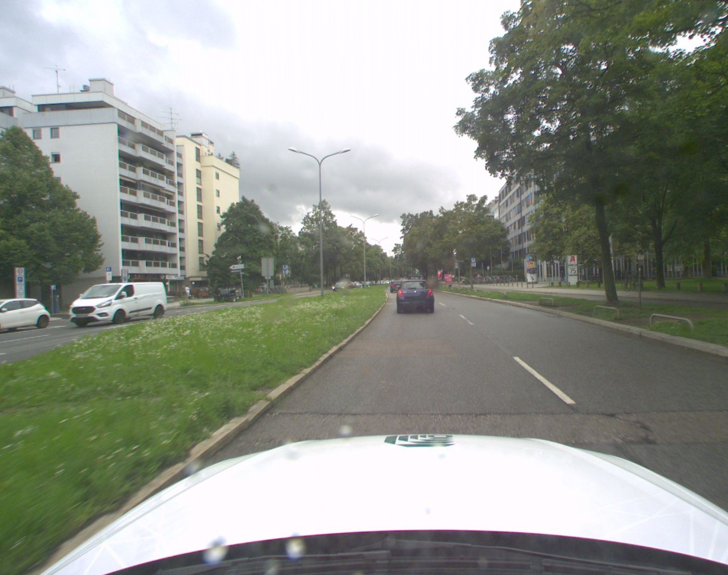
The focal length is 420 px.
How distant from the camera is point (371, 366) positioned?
743 cm

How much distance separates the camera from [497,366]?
702 centimetres

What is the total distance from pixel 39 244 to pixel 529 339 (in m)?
48.8

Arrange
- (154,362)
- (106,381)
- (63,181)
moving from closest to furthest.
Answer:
(106,381), (154,362), (63,181)

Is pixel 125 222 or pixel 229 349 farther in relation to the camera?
pixel 125 222

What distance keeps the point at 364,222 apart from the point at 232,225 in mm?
21993

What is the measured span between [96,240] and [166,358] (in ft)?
147

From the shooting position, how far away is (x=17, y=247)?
131 feet

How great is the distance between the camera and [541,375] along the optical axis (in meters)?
6.18

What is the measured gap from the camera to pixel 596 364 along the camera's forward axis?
678 centimetres

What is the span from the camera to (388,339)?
10.6 meters

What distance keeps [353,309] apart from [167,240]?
51.1 meters

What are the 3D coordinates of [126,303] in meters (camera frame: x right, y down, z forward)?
(-11.19, 0.74, 21.61)

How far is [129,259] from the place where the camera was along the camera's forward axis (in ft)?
179

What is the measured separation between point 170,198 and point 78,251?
1853cm

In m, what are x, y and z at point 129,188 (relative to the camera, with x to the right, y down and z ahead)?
(-28.31, -12.05, 54.87)

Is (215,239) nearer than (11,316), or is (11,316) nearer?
(11,316)

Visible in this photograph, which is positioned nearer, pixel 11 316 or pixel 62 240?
pixel 11 316

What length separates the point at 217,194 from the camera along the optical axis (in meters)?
72.9

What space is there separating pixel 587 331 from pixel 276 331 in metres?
8.00

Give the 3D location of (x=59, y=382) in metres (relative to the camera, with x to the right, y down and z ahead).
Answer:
(-4.22, 1.30, 6.48)

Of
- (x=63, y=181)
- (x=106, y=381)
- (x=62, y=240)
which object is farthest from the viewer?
(x=63, y=181)

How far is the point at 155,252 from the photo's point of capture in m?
57.6
